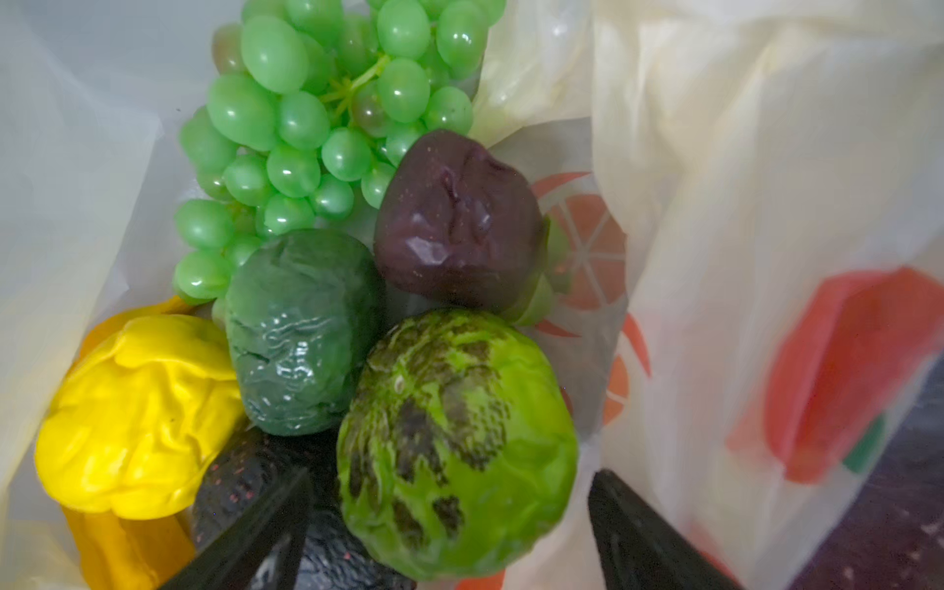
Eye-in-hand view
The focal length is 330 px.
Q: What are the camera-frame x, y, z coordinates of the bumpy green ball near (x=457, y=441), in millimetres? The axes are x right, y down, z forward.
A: (1, 32, 77)
